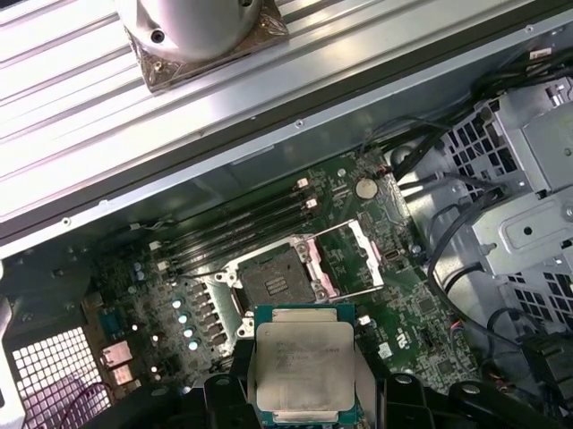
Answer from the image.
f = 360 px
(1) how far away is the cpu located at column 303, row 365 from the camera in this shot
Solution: 0.153 meters.
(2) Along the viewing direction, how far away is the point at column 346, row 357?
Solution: Around 0.153 meters.
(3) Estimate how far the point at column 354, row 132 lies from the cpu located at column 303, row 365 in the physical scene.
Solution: They're about 0.194 meters apart.
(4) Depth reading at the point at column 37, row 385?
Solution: Its depth is about 0.233 meters.
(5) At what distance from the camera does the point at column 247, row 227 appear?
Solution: 0.338 meters or so.
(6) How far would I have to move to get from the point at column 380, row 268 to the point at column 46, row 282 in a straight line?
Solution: ~0.270 meters
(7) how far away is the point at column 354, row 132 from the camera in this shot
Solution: It's about 0.286 meters away.
